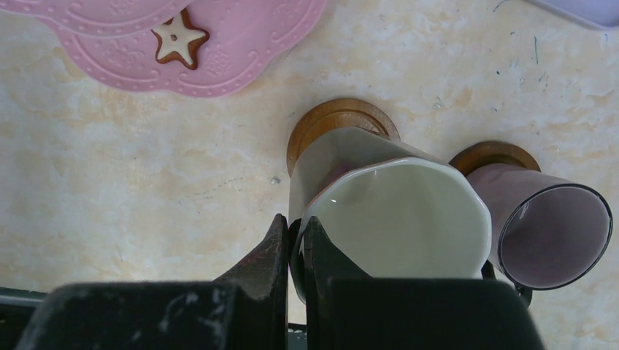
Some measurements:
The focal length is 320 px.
Of the surface at column 89, row 318 and the surface at column 552, row 28, nearest the camera position is the surface at column 89, row 318.
The distance from the camera to the surface at column 475, row 146 is 31 cm.
Measured from the camera, the surface at column 531, row 255 is 27 cm away.
